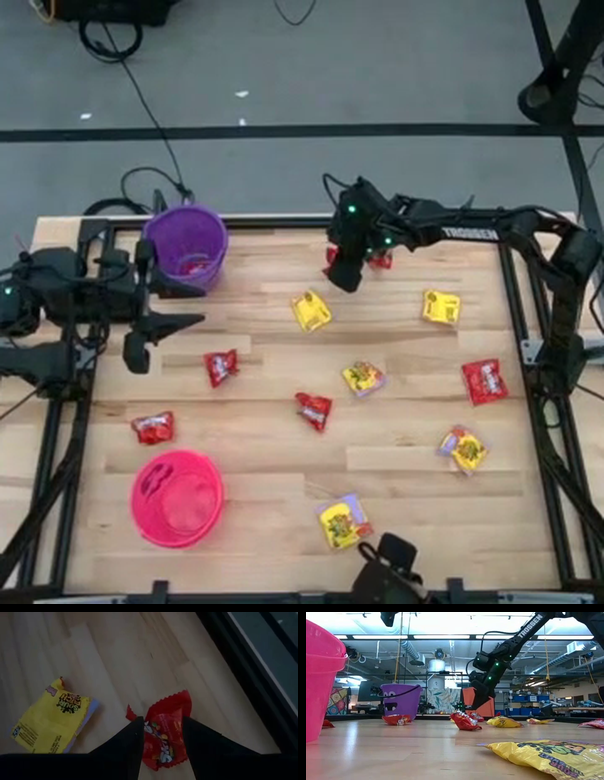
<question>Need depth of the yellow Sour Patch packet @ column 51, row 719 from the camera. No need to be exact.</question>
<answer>About 6 inches from the camera.</answer>
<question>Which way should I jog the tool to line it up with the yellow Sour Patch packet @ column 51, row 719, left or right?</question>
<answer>Looks like left.</answer>
